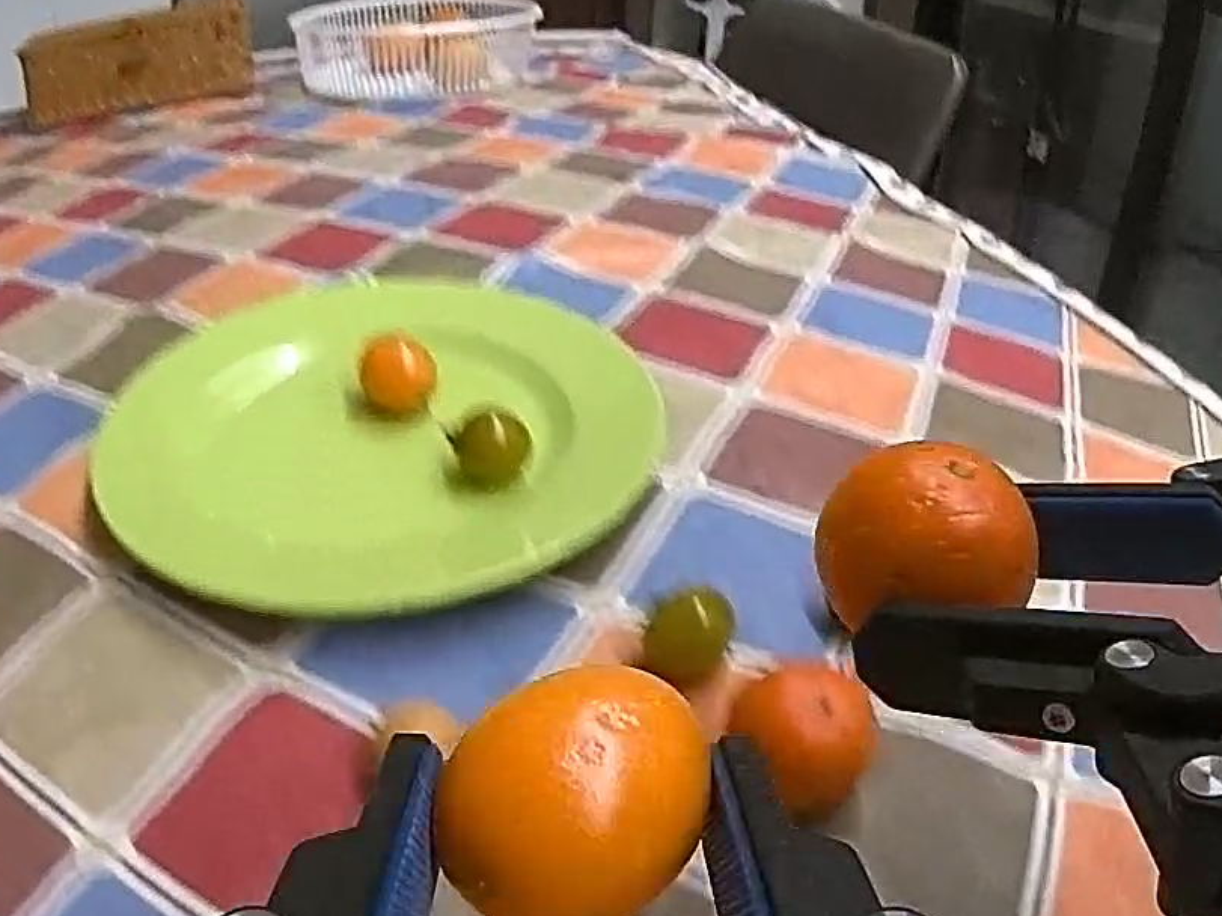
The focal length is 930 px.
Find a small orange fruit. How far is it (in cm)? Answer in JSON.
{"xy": [568, 809], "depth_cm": 10.2}
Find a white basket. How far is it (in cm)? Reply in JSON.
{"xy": [427, 41], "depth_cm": 78.2}
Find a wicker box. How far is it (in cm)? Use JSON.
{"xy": [192, 48], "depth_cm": 81.8}
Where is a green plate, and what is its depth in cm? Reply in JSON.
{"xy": [243, 470], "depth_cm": 33.8}
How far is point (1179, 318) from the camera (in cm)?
129.1
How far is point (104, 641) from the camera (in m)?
0.27
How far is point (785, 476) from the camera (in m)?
0.36
